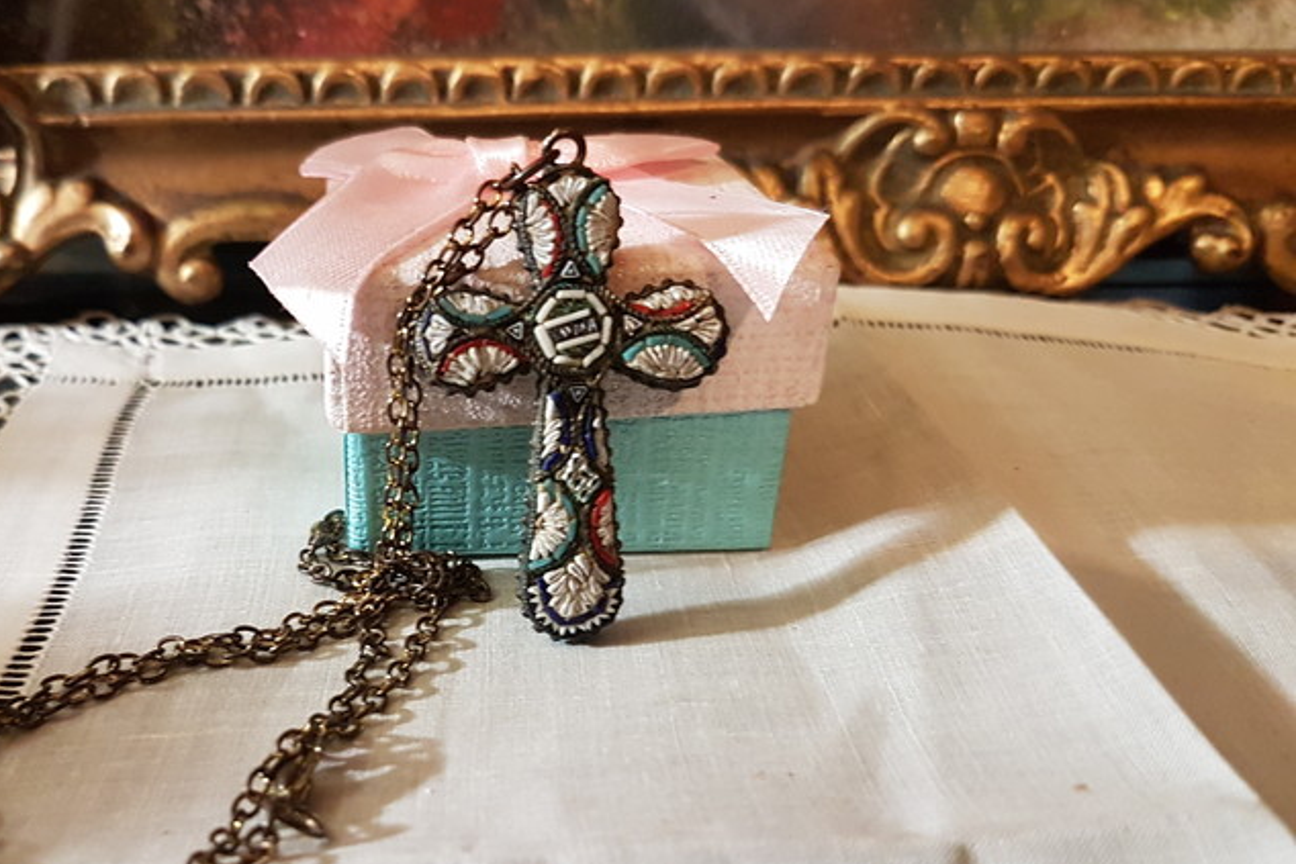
The z-distance from the camera to the gift box is 18.7 cm.
The extra depth of the spot at pixel [1290, 260] over the pink ribbon bow at [452, 172] is 5.7 cm.
The picture puts the turquoise box base at a depth of 19.1 cm.
The micromosaic cross pendant at [569, 378] lies at roughly 17.5 cm from the camera.
From the lens, the spot at pixel [440, 90] is about 24.0 cm away.
Relative to the camera, the spot at pixel [1178, 605] sits at a depth of 18.5 cm.
From the turquoise box base at [649, 483] to the micromosaic cross pendant at [569, 378] it is 2.1 cm.
The camera is separated from the spot at pixel [812, 276] by 18.2 cm.
